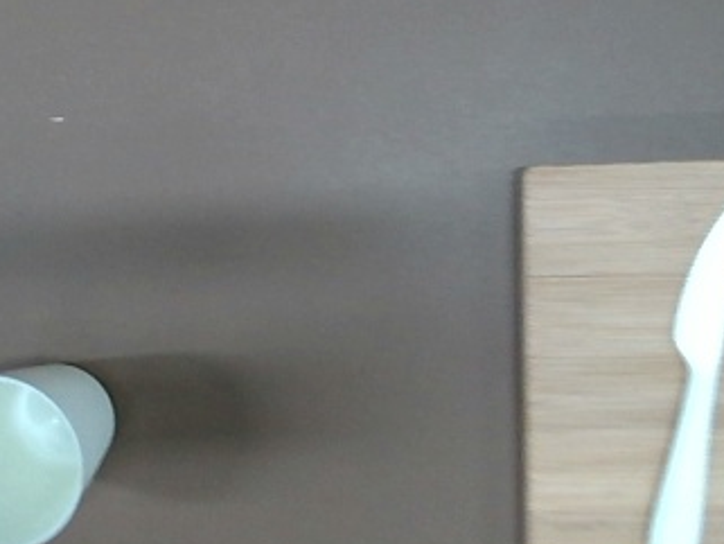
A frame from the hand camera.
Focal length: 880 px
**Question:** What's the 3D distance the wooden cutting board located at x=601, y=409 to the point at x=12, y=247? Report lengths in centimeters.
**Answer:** 30.0 cm

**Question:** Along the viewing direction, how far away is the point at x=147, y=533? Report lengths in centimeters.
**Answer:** 44.3 cm

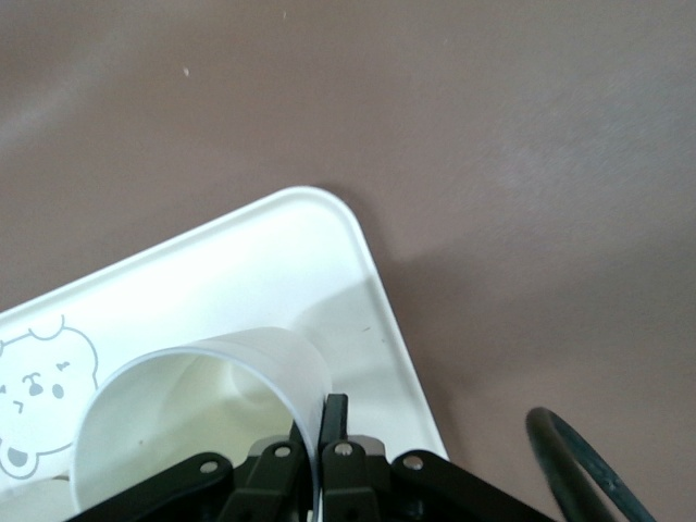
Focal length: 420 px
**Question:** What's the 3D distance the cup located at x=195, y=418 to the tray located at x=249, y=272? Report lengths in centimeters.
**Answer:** 8.3 cm

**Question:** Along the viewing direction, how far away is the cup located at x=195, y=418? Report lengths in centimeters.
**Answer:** 18.5 cm

